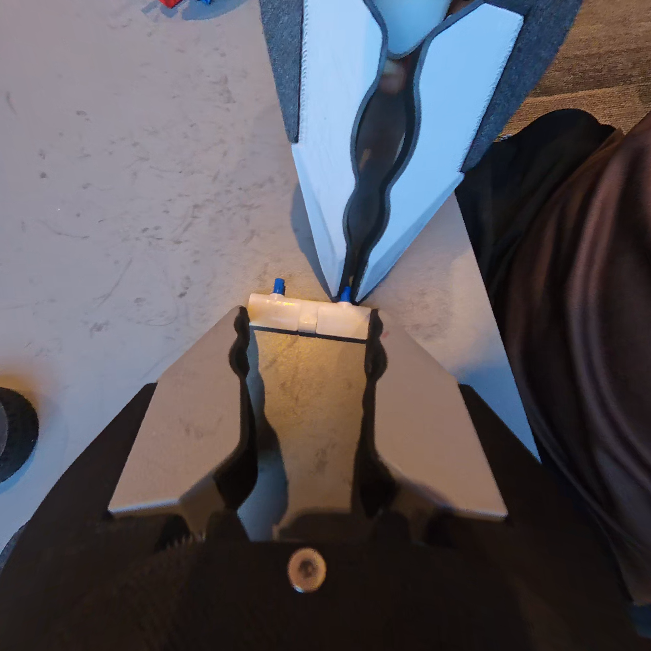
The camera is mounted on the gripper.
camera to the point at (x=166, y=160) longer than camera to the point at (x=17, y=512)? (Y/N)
Y.

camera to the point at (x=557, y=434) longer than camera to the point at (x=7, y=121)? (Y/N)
Y.

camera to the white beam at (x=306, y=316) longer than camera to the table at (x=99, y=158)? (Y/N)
N.

